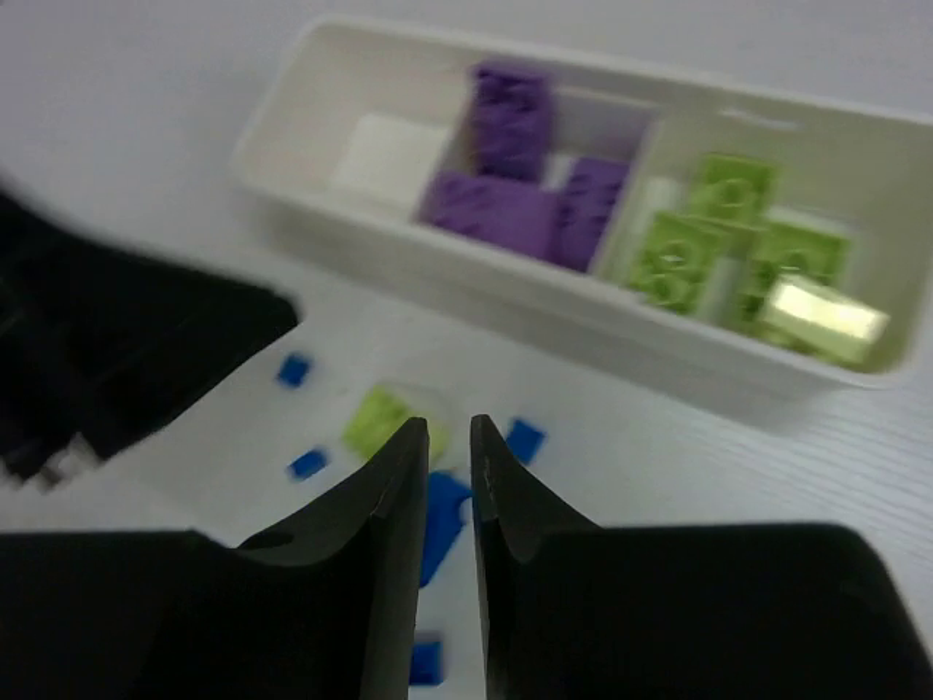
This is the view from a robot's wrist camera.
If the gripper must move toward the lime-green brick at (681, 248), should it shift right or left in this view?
right
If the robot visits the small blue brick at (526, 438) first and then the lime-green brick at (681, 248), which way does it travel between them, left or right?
right
